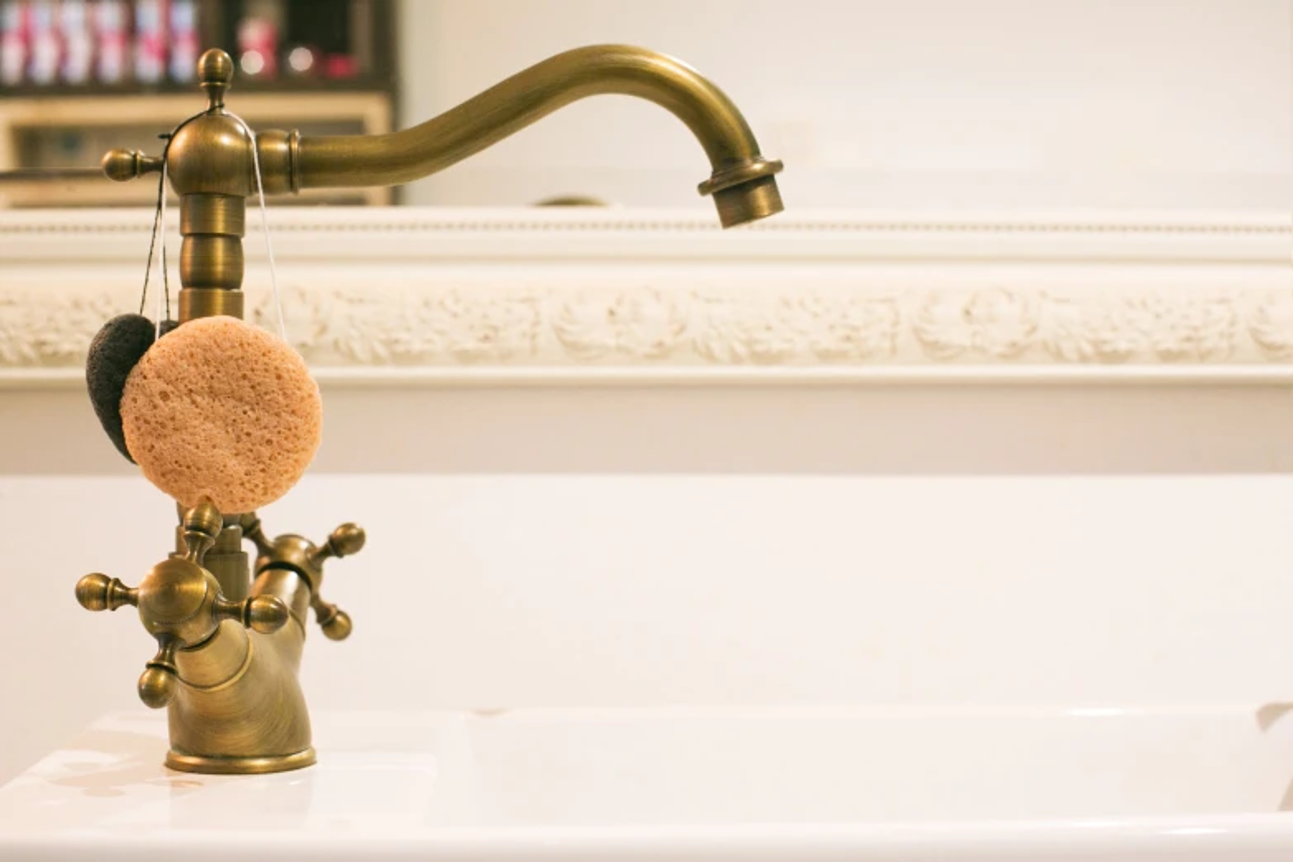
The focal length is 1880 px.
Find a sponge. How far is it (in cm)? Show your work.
Pixel: (222, 415)
Edge pixels: (126, 383), (317, 446)
Size in the image = sqrt((317 - 126)^2 + (446 - 383)^2) = 201 px
True size: about 7.4 cm
Depth = focal length * true size / size in the image = 1880 * 7.4 / 201 = 69.2 cm
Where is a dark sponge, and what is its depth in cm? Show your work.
Pixel: (118, 369)
Edge pixels: (108, 438), (131, 314)
Size in the image = sqrt((131 - 108)^2 + (438 - 314)^2) = 126 px
True size: about 4.7 cm
Depth = focal length * true size / size in the image = 1880 * 4.7 / 126 = 70.1 cm
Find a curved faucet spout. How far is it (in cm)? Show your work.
Pixel: (544, 98)
Edge pixels: (296, 144), (742, 121)
Size in the image = sqrt((742 - 296)^2 + (144 - 121)^2) = 447 px
True size: about 17.9 cm
Depth = focal length * true size / size in the image = 1880 * 17.9 / 447 = 75.3 cm
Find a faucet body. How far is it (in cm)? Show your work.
Pixel: (210, 560)
Edge pixels: (146, 699), (557, 55)
Size in the image = sqrt((557 - 146)^2 + (699 - 55)^2) = 764 px
True size: about 30.2 cm
Depth = focal length * true size / size in the image = 1880 * 30.2 / 764 = 74.3 cm
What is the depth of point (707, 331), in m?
0.94
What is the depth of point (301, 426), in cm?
69.4
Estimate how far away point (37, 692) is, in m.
0.95
